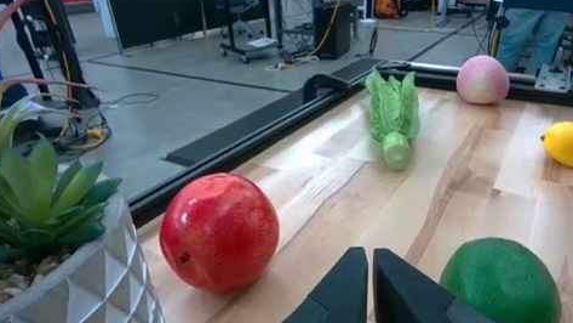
Q1. Which half of the picture (right or left) would you mask so that the green lime stays visible?
A1. Left

Q2. If I tell you to grab whichever is farther right in the image, which do you take, the green lime or the red apple?
A2. The green lime

Q3. Swiping the red apple toward the gripper: right or left, from the camera's view?
A3. Right

